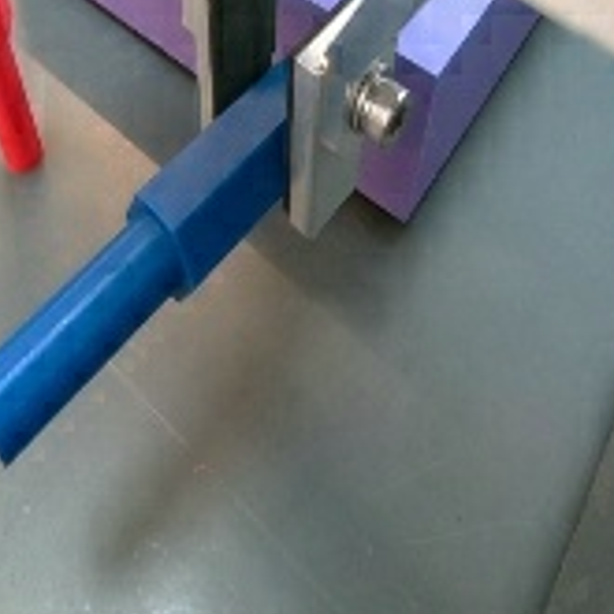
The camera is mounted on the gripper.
the spot at [53, 87] camera depth ... 9.3 inches
depth to the spot at [206, 426] ... 7.0 inches
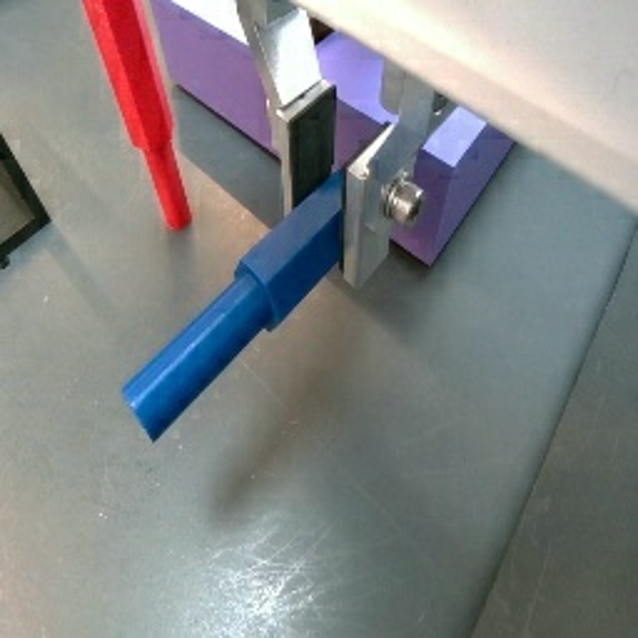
the spot at [180, 549] camera depth ... 6.0 inches
depth to the spot at [63, 238] ... 9.1 inches
